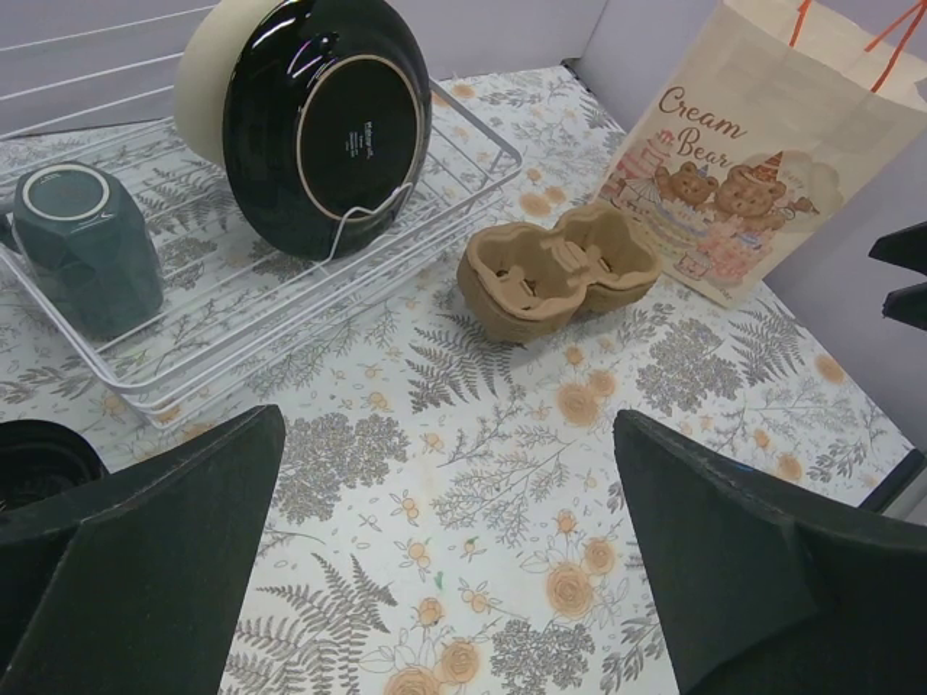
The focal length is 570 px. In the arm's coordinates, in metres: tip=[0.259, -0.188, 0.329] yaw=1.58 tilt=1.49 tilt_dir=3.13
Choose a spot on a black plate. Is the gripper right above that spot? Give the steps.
Black plate: at (326, 125)
Going straight down, the gripper lands at: (317, 621)
Error right in the picture ≈ -0.058 m
Error up in the picture ≈ 0.324 m
Picture right, in the arm's axes = (cos(yaw), sin(yaw)) = (cos(1.58), sin(1.58)) = (-0.009, 1.000)
Picture up, in the arm's axes = (-sin(yaw), cos(yaw)) = (-1.000, -0.009)
Move = error right × picture right + error up × picture up = -0.058 × (-0.009, 1.000) + 0.324 × (-1.000, -0.009) = (-0.323, -0.061) m
New position = tip + move = (0.259, -0.188) + (-0.323, -0.061) = (-0.064, -0.249) m
Length of the move = √((-0.323)² + (-0.061)²) = 0.329 m
Lined up (within 0.02 m)? 0.329 ≥ 0.02, so no
